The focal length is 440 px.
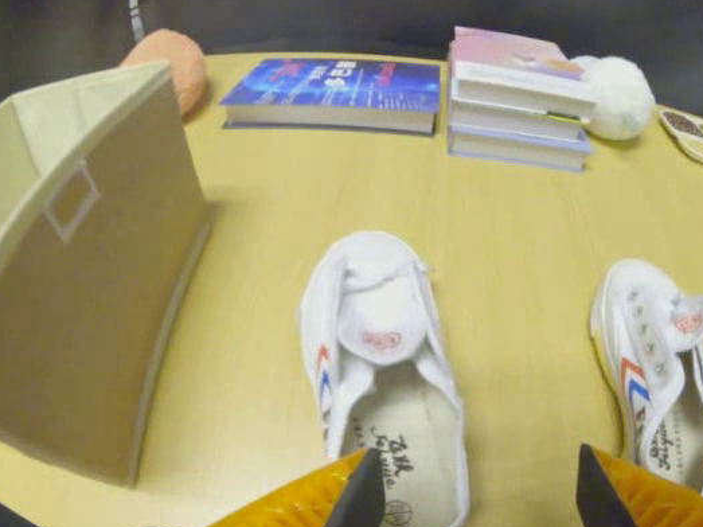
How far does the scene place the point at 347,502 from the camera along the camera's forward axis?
10.9 centimetres

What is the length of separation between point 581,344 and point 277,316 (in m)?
0.237

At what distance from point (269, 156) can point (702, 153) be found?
1.988 ft

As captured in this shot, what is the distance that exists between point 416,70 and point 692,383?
55.0 centimetres

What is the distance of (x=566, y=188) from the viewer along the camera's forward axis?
1.470ft

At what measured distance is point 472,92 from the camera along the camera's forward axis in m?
0.428

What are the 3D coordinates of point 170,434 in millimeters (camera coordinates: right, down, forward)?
(-136, 127, 268)

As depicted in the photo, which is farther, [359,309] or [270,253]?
[270,253]

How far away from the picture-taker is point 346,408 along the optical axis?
0.744 feet

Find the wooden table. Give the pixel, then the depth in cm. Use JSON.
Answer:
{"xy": [508, 235], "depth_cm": 39.4}

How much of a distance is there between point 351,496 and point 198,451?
0.190 m

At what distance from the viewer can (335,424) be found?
0.225 meters

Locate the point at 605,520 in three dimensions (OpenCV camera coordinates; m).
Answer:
(0.065, 0.084, 0.088)

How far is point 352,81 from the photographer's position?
533mm

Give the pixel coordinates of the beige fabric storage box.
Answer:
[38,262]

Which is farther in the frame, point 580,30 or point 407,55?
point 407,55

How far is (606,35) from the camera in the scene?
2.048 ft

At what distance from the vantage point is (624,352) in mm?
249

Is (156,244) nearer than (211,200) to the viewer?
Yes
